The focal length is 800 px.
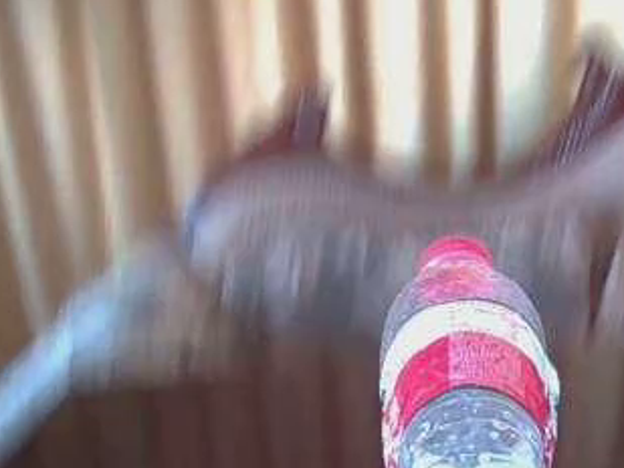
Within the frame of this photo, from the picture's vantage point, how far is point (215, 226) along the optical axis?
156.5cm

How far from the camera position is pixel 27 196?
7.483ft

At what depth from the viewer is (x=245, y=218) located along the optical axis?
1459 millimetres

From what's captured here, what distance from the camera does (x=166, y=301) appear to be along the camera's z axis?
1299 mm

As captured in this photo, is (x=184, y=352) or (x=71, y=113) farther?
(x=71, y=113)

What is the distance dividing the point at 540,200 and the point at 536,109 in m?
0.696

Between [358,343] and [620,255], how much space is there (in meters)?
0.507

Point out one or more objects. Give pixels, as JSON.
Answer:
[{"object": "bottle", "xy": [469, 414]}]

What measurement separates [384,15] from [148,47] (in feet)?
2.005

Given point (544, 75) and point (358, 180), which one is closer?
point (358, 180)

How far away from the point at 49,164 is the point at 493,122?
119.3 centimetres

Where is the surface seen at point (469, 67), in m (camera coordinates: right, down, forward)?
(0.417, -0.438, 2.117)

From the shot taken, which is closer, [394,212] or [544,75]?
[394,212]

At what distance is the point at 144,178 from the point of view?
2.275 meters

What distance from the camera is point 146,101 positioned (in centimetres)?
221.7

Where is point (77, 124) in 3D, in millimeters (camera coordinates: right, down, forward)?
(-606, -282, 2244)

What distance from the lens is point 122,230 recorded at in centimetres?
229.3

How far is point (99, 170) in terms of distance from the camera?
2277mm
